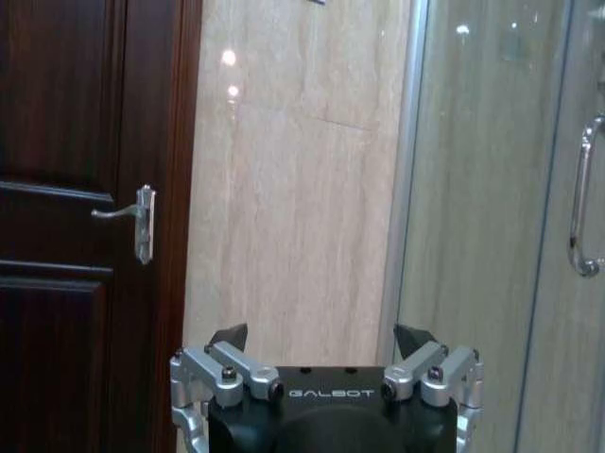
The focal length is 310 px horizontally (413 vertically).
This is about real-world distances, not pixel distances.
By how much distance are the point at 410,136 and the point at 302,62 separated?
30.9 cm

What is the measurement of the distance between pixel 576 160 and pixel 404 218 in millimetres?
410

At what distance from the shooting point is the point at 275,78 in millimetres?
749

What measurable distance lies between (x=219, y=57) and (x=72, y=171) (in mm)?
423

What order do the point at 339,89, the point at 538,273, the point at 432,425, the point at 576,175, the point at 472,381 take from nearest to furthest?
the point at 432,425 < the point at 472,381 < the point at 576,175 < the point at 538,273 < the point at 339,89

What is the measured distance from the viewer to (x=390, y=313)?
0.825m

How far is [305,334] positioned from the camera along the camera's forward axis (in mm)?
811

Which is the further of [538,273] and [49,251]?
[49,251]

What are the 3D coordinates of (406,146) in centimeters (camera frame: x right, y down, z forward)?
(26.4, -16.5, 80.9)

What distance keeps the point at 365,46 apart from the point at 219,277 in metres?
0.571

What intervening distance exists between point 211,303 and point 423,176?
0.581m

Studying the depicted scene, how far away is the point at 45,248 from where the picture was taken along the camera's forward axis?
2.493 ft

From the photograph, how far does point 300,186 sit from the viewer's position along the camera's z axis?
2.559 feet

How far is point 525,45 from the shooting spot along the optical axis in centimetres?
51.8

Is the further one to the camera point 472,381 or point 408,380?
point 472,381

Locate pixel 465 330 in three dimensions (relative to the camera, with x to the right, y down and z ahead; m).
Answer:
(0.311, 0.146, 0.596)

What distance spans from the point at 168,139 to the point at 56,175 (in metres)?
0.311

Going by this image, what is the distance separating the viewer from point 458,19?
705mm

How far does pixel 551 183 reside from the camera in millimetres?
455

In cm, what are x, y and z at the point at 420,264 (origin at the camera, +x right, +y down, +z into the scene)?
(28.2, 6.3, 75.8)

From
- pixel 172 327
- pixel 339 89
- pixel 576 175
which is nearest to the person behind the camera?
pixel 576 175

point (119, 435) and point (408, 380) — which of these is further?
point (119, 435)

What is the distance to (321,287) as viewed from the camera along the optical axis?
0.812m
